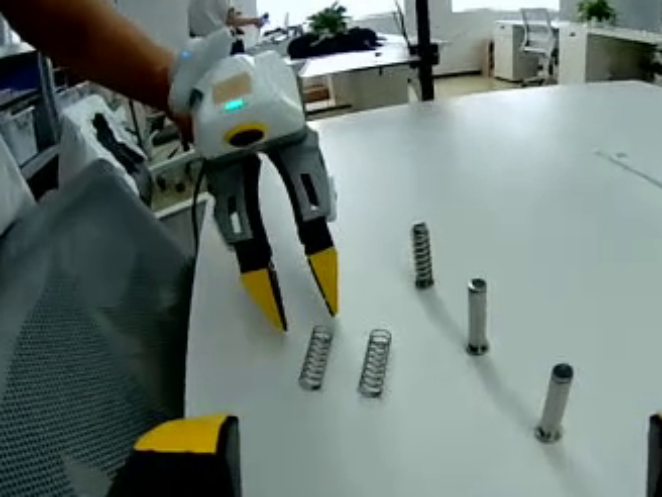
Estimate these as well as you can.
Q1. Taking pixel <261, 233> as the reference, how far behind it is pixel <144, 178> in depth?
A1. by 99.5 centimetres

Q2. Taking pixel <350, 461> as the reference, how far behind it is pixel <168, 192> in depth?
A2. by 275.8 centimetres

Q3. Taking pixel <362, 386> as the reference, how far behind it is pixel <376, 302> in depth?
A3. by 7.9 centimetres

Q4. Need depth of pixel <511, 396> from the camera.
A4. Depth: 24.0 centimetres.

